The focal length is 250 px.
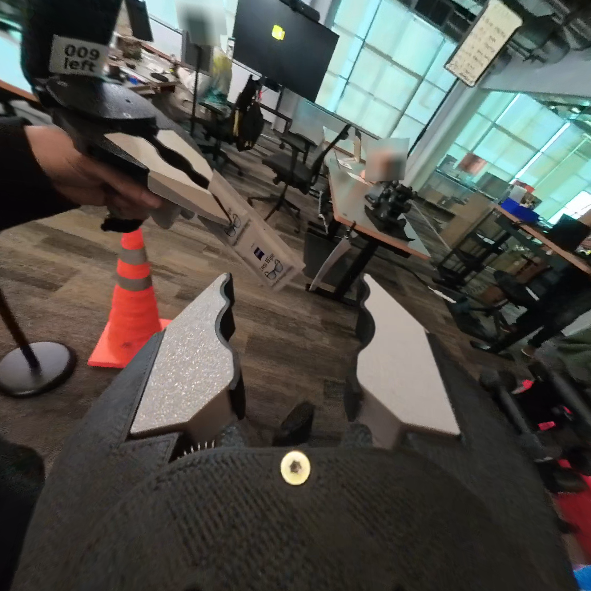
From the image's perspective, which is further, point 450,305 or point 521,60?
point 521,60

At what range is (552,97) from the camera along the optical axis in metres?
4.22

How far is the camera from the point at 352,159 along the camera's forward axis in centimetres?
323.9

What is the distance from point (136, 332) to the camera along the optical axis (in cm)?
106.6

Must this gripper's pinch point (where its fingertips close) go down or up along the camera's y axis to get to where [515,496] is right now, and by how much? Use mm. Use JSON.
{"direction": "down", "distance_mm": 54}

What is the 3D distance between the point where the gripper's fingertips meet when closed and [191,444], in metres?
0.11

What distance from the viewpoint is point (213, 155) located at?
9.791 ft

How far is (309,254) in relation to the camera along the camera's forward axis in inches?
99.87

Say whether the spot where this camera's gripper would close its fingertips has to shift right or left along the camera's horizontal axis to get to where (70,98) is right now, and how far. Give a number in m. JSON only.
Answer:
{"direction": "left", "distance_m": 0.158}

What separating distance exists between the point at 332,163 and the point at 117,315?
2612 mm

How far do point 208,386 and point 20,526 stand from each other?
0.35m

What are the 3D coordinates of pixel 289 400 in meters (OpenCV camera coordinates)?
(-0.035, 0.572, 1.358)

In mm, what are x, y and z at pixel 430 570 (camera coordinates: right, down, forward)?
(21, 42, 38)

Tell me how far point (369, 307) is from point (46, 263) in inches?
74.17

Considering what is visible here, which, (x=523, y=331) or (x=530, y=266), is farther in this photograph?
(x=530, y=266)

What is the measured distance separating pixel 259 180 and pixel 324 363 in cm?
277.1

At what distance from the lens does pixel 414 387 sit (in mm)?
70

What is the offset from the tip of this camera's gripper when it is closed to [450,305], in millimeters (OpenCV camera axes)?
(1880, 139, 2849)

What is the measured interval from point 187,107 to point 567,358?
12.695ft

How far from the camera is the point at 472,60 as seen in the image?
1.55m

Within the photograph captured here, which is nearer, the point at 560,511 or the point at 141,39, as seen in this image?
the point at 560,511

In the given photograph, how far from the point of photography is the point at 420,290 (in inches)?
117.77

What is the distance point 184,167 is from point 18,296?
1571mm

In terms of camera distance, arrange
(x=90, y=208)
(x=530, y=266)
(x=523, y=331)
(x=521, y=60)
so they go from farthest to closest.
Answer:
(x=521, y=60), (x=530, y=266), (x=523, y=331), (x=90, y=208)

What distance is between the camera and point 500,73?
4822 mm

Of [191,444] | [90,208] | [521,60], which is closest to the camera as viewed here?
[191,444]

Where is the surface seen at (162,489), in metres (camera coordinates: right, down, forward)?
(-0.025, 0.036, 0.047)
